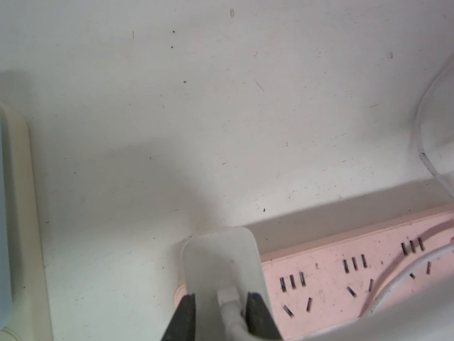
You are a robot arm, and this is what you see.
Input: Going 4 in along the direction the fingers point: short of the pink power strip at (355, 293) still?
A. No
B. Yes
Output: A.
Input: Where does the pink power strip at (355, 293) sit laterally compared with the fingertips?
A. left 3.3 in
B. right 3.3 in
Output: B.
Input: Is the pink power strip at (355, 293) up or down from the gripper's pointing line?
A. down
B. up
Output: A.
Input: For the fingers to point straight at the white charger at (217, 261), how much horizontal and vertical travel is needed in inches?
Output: left 0.1 in / up 0.3 in
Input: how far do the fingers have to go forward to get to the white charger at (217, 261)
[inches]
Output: 0.5 in
